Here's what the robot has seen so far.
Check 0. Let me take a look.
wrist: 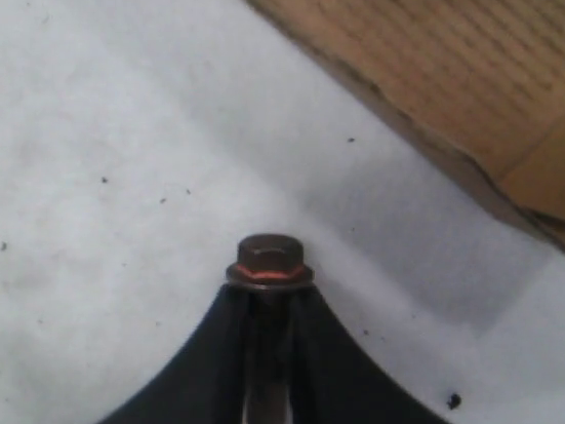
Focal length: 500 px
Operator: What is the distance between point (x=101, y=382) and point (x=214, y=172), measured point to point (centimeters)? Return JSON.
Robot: {"result_cm": 6.1}
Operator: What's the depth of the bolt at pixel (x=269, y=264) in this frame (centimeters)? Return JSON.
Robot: {"result_cm": 11.8}
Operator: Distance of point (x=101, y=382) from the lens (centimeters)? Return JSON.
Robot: {"result_cm": 13.2}
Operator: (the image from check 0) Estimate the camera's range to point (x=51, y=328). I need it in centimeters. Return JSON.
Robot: {"result_cm": 12.9}
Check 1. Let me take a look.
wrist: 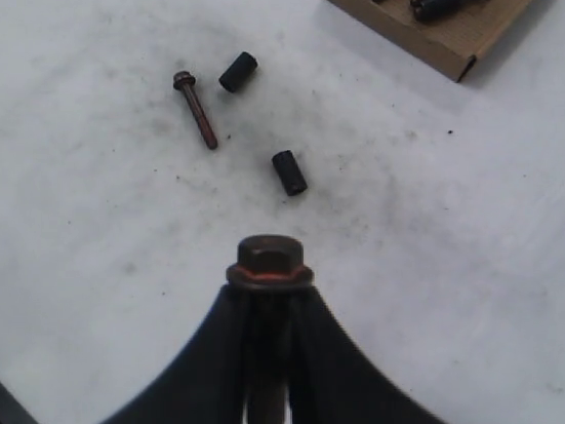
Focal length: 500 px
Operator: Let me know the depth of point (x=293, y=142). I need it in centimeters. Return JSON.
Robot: {"result_cm": 42.2}
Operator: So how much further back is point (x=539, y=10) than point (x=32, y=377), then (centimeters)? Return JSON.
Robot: {"result_cm": 6.5}
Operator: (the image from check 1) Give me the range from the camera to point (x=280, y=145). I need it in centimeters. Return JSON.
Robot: {"result_cm": 42.2}
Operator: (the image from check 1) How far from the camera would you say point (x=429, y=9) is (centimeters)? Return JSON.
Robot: {"result_cm": 43.2}
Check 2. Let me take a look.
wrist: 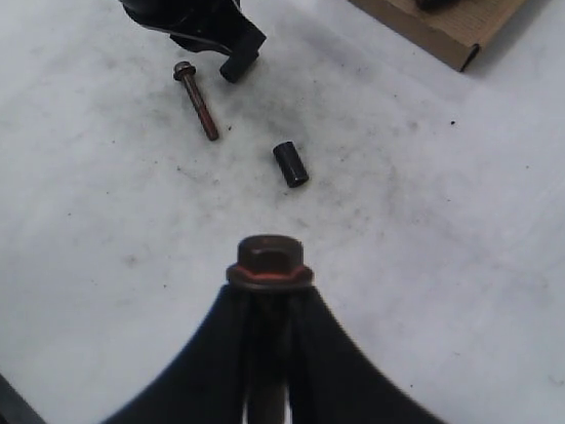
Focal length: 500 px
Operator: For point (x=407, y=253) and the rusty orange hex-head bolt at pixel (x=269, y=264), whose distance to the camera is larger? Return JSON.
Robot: {"result": "point (x=407, y=253)"}
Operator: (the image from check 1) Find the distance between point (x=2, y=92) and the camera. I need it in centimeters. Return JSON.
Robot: {"result_cm": 45.0}
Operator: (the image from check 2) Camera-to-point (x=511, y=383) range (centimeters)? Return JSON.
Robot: {"result_cm": 36.1}
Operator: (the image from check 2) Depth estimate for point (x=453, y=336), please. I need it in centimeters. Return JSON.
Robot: {"result_cm": 37.1}
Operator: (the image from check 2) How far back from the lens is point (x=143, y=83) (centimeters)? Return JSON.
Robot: {"result_cm": 43.9}
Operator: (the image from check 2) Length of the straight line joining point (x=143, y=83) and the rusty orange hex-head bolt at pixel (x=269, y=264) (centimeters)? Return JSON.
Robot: {"result_cm": 36.5}
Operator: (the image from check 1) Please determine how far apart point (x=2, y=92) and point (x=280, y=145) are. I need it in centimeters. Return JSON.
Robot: {"result_cm": 25.9}
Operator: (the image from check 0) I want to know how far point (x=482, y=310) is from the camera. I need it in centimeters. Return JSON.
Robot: {"result_cm": 13.7}
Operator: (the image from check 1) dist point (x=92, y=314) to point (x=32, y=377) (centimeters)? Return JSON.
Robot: {"result_cm": 6.0}
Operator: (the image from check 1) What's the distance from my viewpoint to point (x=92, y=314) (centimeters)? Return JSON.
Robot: {"result_cm": 39.1}
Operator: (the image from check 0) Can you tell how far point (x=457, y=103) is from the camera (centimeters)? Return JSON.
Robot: {"result_cm": 12.7}
